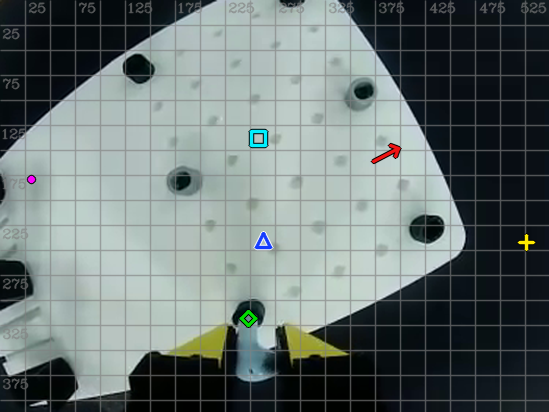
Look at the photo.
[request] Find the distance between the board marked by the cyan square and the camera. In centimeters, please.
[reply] 12.7
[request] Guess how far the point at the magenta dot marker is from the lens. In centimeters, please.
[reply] 13.5
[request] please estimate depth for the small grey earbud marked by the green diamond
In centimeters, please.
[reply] 11.4
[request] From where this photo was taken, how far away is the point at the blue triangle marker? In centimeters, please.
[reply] 12.6
